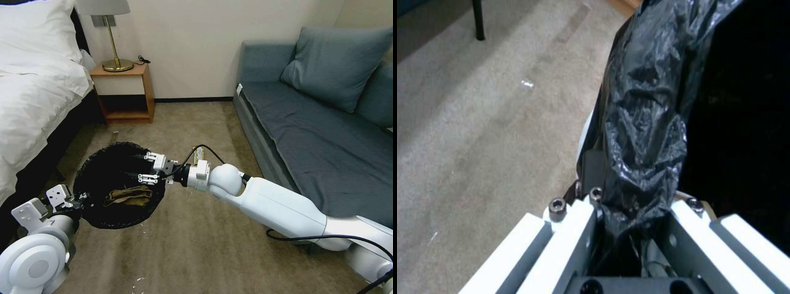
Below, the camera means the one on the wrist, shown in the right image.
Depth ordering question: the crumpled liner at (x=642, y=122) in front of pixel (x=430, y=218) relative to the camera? yes
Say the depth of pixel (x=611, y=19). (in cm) 101.0 centimetres
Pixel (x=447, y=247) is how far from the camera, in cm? 42.3 centimetres
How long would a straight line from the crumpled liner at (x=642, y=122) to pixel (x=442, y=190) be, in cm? 53.4 centimetres
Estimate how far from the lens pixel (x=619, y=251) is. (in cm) 8.4 centimetres
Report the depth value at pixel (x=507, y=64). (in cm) 67.7 centimetres
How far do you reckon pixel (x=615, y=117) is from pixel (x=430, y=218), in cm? 51.5 centimetres
